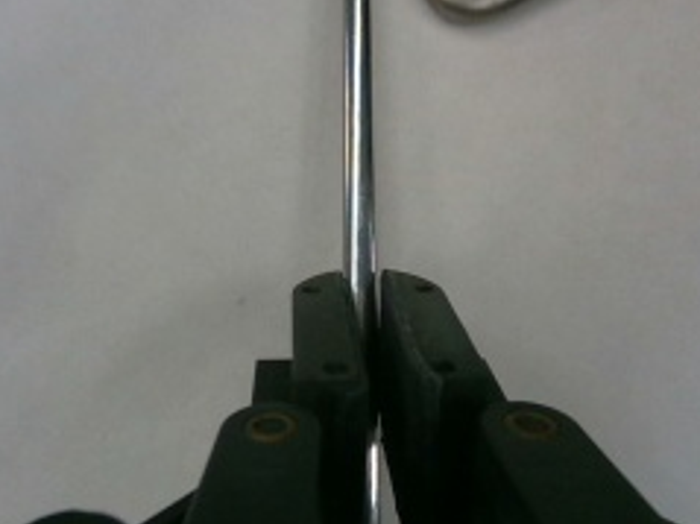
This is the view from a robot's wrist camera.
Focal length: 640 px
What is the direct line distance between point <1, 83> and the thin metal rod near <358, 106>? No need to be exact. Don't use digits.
three inches
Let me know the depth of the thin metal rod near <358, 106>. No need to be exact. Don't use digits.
five inches
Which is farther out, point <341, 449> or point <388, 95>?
point <388, 95>
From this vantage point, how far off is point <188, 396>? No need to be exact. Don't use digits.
five inches
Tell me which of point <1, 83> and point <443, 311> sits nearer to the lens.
point <443, 311>
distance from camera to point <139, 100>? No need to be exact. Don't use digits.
five inches
